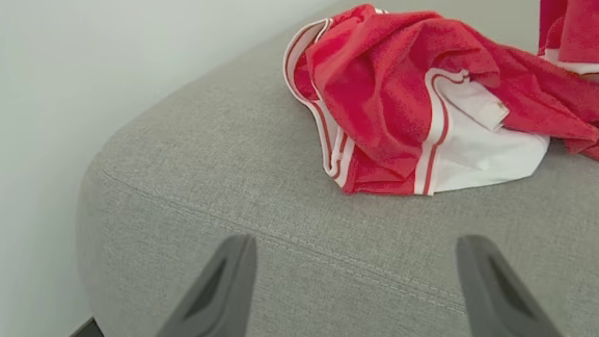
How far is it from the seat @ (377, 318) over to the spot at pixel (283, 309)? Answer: 7.5 centimeters
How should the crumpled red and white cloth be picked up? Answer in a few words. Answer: Pinch a raised fold and lift gently
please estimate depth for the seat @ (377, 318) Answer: 34.3 centimeters
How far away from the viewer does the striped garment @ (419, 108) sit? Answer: 34.9 centimeters
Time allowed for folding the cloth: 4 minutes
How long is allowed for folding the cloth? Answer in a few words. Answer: 4 minutes
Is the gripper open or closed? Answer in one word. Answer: Open
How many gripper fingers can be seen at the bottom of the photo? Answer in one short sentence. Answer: Two gripper fingers can be seen.
